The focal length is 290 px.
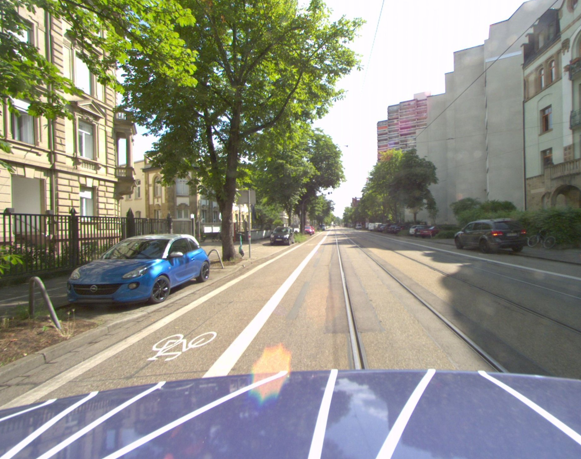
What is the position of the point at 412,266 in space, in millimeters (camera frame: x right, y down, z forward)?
(4772, 1440, 10483)

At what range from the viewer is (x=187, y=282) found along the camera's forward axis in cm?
823

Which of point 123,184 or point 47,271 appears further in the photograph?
point 123,184

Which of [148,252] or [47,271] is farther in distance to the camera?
[47,271]

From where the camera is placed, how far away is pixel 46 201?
663 inches

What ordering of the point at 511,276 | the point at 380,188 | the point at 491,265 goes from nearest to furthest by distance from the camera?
the point at 511,276
the point at 491,265
the point at 380,188

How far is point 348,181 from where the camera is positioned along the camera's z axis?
3651 cm

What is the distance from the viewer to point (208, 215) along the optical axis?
35318 mm

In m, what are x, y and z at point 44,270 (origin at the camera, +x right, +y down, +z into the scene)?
(-7.54, 1.27, 10.42)

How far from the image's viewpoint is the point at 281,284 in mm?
8619

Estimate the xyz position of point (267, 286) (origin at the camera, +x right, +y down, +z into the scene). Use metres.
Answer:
(-0.56, 1.63, 8.44)

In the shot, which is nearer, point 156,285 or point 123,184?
point 156,285

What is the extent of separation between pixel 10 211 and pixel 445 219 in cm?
5353

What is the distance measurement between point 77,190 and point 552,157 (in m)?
33.1

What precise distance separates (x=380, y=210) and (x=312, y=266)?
6913cm

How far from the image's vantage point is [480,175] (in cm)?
3533

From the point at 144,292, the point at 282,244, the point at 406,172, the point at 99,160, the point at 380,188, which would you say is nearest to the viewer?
the point at 144,292

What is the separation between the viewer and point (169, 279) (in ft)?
24.2

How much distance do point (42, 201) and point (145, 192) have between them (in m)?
18.0

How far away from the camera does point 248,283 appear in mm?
9223

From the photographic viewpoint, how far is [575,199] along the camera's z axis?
1709 centimetres

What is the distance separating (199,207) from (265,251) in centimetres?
1529

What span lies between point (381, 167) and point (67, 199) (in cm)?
4640
